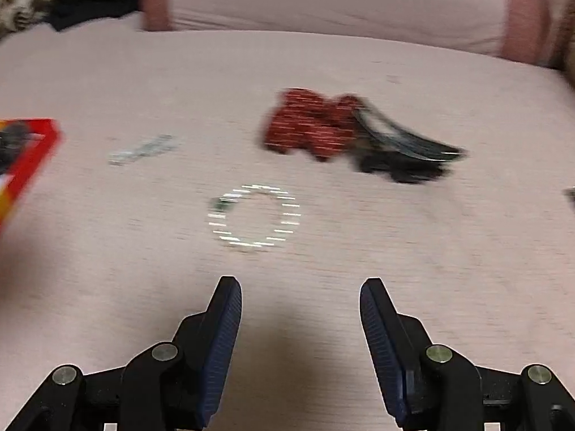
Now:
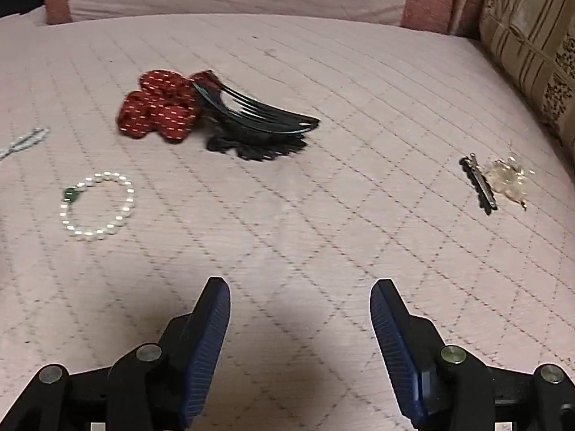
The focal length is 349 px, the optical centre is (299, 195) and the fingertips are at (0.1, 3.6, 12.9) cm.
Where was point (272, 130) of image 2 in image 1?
[420, 157]
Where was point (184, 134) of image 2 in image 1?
[334, 153]
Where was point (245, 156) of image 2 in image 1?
[395, 179]
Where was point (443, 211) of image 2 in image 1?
[558, 237]
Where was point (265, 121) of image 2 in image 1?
[416, 148]
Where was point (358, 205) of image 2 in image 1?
[495, 229]
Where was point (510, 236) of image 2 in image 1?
out of view
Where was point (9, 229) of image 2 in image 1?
[147, 235]
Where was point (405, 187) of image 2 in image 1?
[528, 214]
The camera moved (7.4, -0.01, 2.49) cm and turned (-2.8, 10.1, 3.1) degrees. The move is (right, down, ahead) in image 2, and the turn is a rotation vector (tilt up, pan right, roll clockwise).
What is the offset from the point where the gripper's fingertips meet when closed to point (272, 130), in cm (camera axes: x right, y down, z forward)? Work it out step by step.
Match in image 1: (420, 157)
Lens distortion: too large to triangulate
Depth ≈ 26.8 cm
Right of the camera = (x − centre x) × depth ÷ focal length = (272 − 299) × 26.8 ÷ 349 = -2.1 cm
Down from the camera = (y − centre y) × depth ÷ focal length = (130 − 195) × 26.8 ÷ 349 = -5.0 cm
From the fingertips = (right, down, depth) − fingertips = (-2.1, -5.0, 26.8) − (0.1, 3.6, 12.9) = (-2.2, -8.6, 13.9) cm
Is that point where the fingertips would close? no
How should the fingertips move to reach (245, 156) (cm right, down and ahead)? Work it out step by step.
Match in image 1: (395, 179)
Lens distortion: small
Corrected for the turn = (395, 179) rotated by (2.8, -10.1, -3.1) degrees = (330, 159)
Parallax in x = 330 − 245 = 85 px
Pixels from centre = 330 − 299 = 31 px
Depth = (focal length × move right − pixels from centre × move ahead) ÷ parallax = (349 × 7.4 − 31 × 2.49) ÷ 85 = (2582.6 − 77.19) ÷ 85 = 2505.41 ÷ 85 = 29.5 cm
Right of the camera = (x − centre x) × depth ÷ focal length = (245 − 299) × 29.5 ÷ 349 = -4.6 cm
Down from the camera = (y − centre y) × depth ÷ focal length = (156 − 195) × 29.5 ÷ 349 = -3.3 cm
From the fingertips = (right, down, depth) − fingertips = (-4.6, -3.3, 29.5) − (0.1, 3.6, 12.9) = (-4.7, -6.9, 16.6) cm
Is that point where the fingertips would close? no
